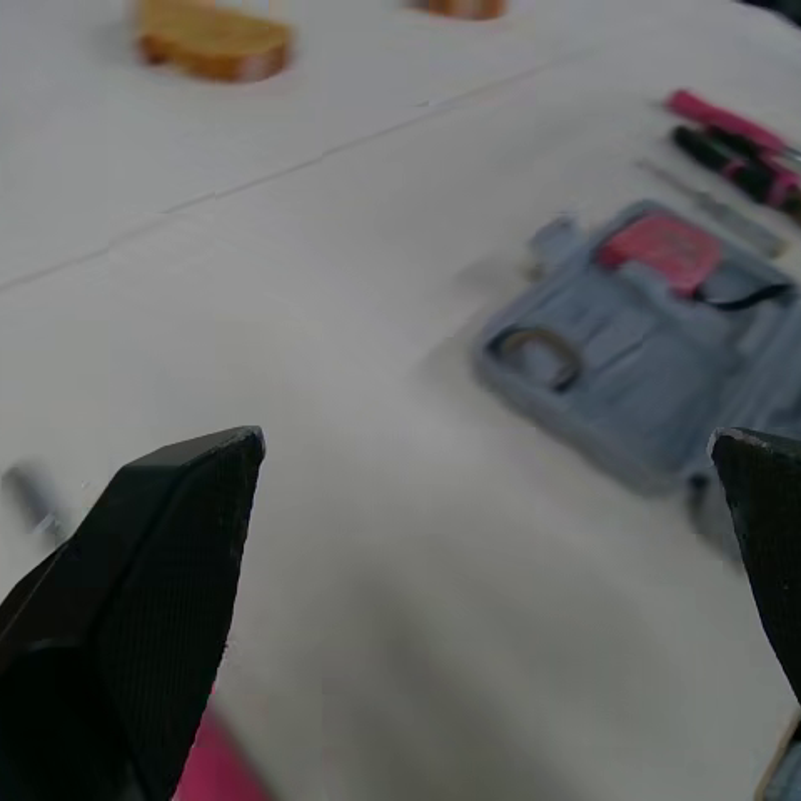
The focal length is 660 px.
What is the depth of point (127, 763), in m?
0.06
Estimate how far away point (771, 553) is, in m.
0.09
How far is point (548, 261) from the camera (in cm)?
35.9
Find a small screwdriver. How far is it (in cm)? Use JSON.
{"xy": [756, 234], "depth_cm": 44.3}
